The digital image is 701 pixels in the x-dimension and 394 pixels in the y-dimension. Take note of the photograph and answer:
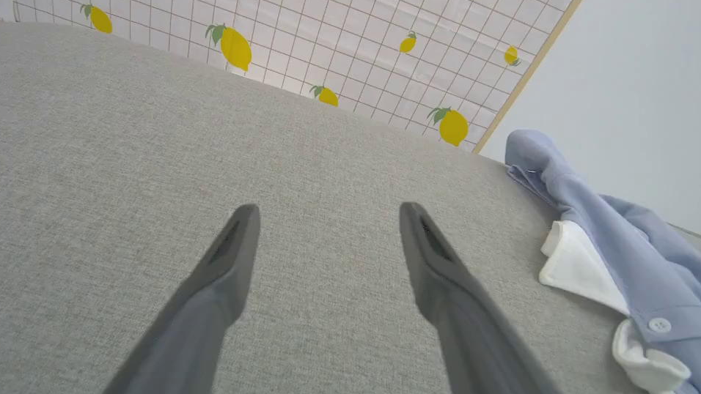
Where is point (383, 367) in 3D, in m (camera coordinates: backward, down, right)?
(-0.184, 0.086, 0.016)

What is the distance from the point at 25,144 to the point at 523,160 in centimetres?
45.8

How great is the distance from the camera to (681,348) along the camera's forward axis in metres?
0.251

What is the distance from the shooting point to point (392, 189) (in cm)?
30.7

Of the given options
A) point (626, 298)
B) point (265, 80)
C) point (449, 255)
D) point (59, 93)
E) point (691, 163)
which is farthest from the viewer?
point (691, 163)

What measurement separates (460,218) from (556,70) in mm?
976

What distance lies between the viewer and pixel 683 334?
0.253 metres

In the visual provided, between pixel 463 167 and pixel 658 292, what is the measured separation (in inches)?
7.61

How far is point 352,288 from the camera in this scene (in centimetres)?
21.2

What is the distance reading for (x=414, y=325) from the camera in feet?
0.684

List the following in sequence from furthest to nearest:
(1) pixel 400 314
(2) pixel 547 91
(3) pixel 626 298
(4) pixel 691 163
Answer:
(4) pixel 691 163 > (2) pixel 547 91 > (3) pixel 626 298 > (1) pixel 400 314

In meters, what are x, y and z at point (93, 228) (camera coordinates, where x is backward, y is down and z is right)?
(-0.176, 0.017, -0.136)

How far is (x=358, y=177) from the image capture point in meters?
0.302

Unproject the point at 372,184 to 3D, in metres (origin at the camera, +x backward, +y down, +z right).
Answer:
(-0.300, -0.011, 0.017)

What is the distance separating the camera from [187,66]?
1.221ft

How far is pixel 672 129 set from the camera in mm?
1161

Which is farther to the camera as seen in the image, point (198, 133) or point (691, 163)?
point (691, 163)

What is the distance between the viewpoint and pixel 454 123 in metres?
0.963

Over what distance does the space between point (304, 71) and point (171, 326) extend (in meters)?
0.893

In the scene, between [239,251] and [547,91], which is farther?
[547,91]

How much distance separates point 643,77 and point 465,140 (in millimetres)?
570

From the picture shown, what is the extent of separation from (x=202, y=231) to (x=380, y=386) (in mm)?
125

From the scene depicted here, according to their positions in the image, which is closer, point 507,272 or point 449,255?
point 449,255
